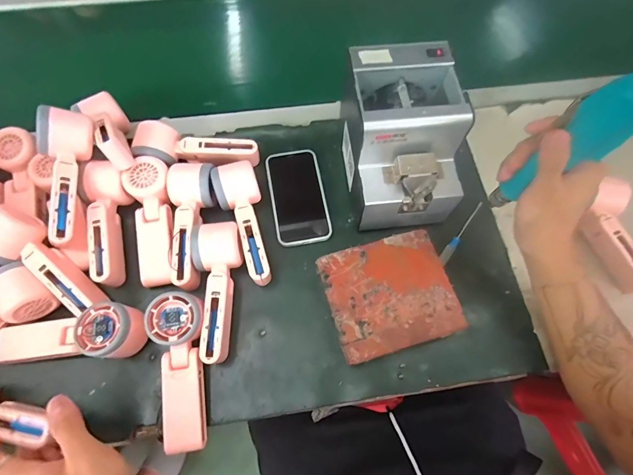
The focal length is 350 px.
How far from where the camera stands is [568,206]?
1.096ft

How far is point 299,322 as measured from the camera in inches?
16.80

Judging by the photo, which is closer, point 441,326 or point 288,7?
point 441,326

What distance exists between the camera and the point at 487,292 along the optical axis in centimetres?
45.4

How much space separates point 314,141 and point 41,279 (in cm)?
38.4

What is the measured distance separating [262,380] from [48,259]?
0.282 m

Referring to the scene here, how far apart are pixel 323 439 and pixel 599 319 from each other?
16.07 inches

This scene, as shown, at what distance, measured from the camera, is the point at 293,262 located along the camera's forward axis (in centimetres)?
45.8

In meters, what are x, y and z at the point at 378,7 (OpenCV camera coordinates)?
(0.174, -0.642, 0.978)

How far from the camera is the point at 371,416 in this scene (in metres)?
0.540

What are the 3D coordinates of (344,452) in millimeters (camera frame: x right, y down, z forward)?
(42, 321, 505)

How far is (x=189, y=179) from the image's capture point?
1.494ft

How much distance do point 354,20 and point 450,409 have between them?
1073 millimetres

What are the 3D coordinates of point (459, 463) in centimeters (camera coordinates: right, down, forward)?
(20.4, 32.1, 47.4)

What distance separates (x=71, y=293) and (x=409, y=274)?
0.393m

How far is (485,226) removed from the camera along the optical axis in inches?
18.52

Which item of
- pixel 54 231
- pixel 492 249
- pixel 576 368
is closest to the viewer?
pixel 576 368

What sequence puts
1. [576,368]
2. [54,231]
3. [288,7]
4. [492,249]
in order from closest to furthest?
[576,368]
[54,231]
[492,249]
[288,7]

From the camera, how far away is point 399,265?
413 mm

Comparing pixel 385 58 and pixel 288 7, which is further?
pixel 288 7

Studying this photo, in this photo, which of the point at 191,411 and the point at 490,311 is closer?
the point at 191,411

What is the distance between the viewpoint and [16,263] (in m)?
0.404

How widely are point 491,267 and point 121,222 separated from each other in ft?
1.656
